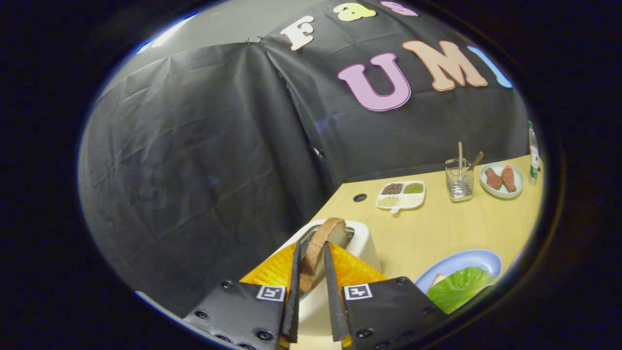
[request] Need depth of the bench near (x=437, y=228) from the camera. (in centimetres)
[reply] It's about 29 cm away.
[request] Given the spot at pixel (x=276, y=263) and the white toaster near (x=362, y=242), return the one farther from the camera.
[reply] The white toaster near (x=362, y=242).
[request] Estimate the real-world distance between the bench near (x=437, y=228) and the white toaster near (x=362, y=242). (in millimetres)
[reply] About 271 mm apart.
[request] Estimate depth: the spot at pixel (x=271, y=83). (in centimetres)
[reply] It's about 74 cm away.
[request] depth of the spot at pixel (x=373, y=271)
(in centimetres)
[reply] That's 8 cm.
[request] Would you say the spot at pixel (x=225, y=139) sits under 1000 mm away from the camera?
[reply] yes
